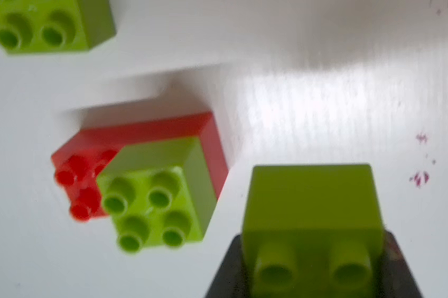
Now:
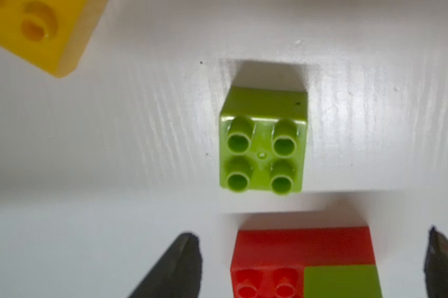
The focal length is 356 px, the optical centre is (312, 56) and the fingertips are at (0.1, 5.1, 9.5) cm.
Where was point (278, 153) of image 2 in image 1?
out of view
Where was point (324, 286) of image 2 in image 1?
[133, 156]
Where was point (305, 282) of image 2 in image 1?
[117, 158]
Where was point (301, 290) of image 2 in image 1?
[108, 163]
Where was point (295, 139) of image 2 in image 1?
out of view
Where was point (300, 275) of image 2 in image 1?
[116, 152]
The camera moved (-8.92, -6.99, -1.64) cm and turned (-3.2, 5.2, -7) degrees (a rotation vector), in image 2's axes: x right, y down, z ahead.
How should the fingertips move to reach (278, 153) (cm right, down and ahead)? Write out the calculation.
Match in image 1: out of view, so can't triangulate
Depth ≈ 12.8 cm
Right of the camera ≈ -1.2 cm
Down from the camera ≈ 3.3 cm
From the fingertips = (right, down, depth) - fingertips = (-1.2, 3.3, 12.8) - (0.1, 5.1, 9.5) = (-1.3, -1.8, 3.3) cm
Would closing now pinch that exact spot? no
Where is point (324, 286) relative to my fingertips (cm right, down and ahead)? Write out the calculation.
Match in image 1: (133, 156)
Lens distortion: small
Corrected for the turn = (133, 156) rotated by (3.2, -5.2, 7) degrees = (83, 114)
Shift in x = 83 - 324 = -241 px
Pixels from centre = 83 - 312 = -229 px
Depth = (focal length * move right - pixels from centre * move ahead) / shift = (356 * (-8.92) - (-229) * (-1.64)) / (-241) = (-3175.52 - 375.56) / (-241) = -3551.08 / (-241) = 14.7 cm
Right of the camera ≈ 0.5 cm
Down from the camera ≈ 8.8 cm
From the fingertips = (right, down, depth) - fingertips = (0.5, 8.8, 14.7) - (0.1, 5.1, 9.5) = (0.4, 3.7, 5.2) cm
Would closing now pinch that exact spot? no
